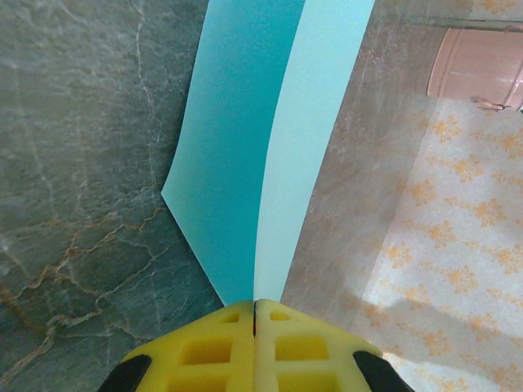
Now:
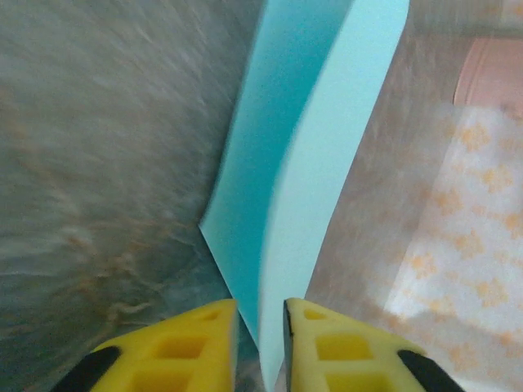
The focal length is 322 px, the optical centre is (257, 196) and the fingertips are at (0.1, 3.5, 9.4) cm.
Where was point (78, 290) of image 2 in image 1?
[0, 306]
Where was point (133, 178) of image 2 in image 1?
[63, 175]
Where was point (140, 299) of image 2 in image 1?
[83, 309]
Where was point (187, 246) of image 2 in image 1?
[139, 248]
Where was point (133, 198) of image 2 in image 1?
[65, 199]
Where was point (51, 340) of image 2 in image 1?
out of view
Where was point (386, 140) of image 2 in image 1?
[359, 132]
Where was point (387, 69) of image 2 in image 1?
[358, 58]
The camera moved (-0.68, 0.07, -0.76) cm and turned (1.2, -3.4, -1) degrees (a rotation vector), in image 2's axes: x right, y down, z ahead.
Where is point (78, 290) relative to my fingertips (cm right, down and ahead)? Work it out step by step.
In image 1: (0, 306)
Lens distortion: small
Without the rotation = (0, 306) rotated by (-1.2, 3.4, 1) degrees = (26, 304)
Disparity in x = 26 - 78 = -52 px
Pixels from centre = 26 - 257 = -231 px
Depth = (focal length · move right - pixels from centre · move ahead) / disparity = (322 · (-0.68) - (-231) · (-0.76)) / (-52) = (-218.96 - 175.56) / (-52) = -394.52 / (-52) = 7.6 cm
Right of the camera = (x - centre x) · depth / focal length = (78 - 257) · 7.6 / 322 = -4.2 cm
Down from the camera = (y - centre y) · depth / focal length = (290 - 196) · 7.6 / 322 = 2.2 cm
Offset = (right, down, depth) - fingertips = (-4.2, 2.2, 7.6) - (0.1, 3.5, 9.4) = (-4.3, -1.3, -1.8) cm
Would the fingertips close on that exact spot? no
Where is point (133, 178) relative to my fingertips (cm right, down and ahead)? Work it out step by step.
In image 1: (63, 175)
Lens distortion: small
Without the rotation = (63, 175) rotated by (-1.2, 3.4, 1) degrees = (89, 179)
Disparity in x = 89 - 133 = -44 px
Pixels from centre = 89 - 257 = -168 px
Depth = (focal length · move right - pixels from centre · move ahead) / disparity = (322 · (-0.68) - (-168) · (-0.76)) / (-44) = (-218.96 - 127.68) / (-44) = -346.64 / (-44) = 7.9 cm
Right of the camera = (x - centre x) · depth / focal length = (133 - 257) · 7.9 / 322 = -3.0 cm
Down from the camera = (y - centre y) · depth / focal length = (178 - 196) · 7.9 / 322 = -0.4 cm
Offset = (right, down, depth) - fingertips = (-3.0, -0.4, 7.9) - (0.1, 3.5, 9.4) = (-3.1, -3.9, -1.5) cm
Would the fingertips close on that exact spot? no
